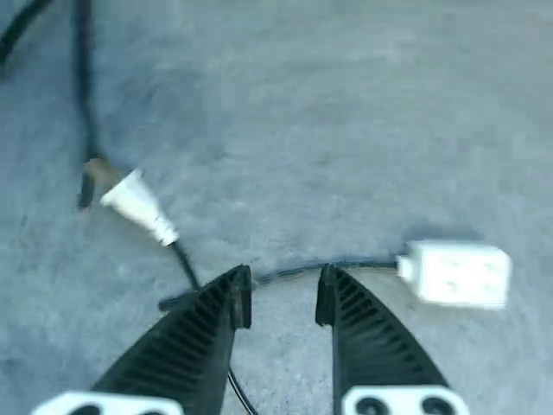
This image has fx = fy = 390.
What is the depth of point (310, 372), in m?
0.226
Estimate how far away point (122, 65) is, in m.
0.202
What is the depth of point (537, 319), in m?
0.243
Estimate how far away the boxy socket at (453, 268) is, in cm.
21.6
